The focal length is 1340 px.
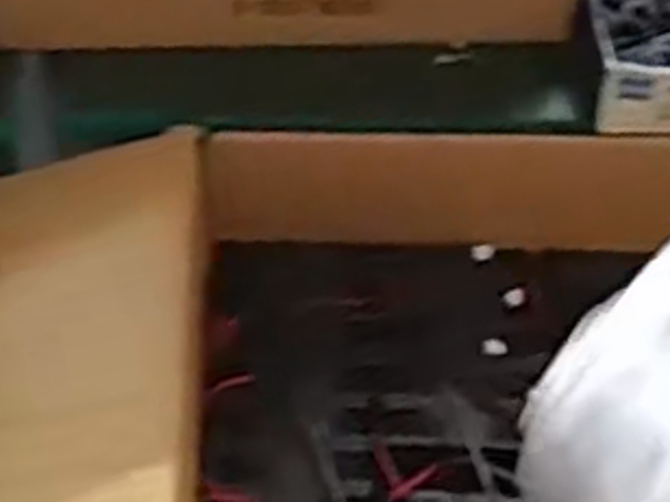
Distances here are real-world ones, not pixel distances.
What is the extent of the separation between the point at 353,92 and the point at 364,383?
0.162 meters

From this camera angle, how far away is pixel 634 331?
1.325ft

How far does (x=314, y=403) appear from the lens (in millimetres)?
746

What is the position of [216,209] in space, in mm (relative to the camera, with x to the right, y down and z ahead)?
(-73, -25, 821)

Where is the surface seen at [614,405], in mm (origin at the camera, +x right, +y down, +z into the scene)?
(80, 44, 397)

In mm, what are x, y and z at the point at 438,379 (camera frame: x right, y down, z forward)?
(57, 70, 755)

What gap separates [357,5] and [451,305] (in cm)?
18.0

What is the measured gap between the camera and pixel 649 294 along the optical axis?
408mm

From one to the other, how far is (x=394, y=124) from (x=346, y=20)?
0.071 m

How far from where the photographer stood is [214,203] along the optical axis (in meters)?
0.821

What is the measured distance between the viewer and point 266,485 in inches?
28.61

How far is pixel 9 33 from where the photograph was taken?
714mm

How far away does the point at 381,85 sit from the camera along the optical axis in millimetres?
752

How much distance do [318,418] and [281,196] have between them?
0.510 ft

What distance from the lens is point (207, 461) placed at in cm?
73.7

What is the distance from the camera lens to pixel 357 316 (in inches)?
30.25

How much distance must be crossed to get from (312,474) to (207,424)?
6.4cm
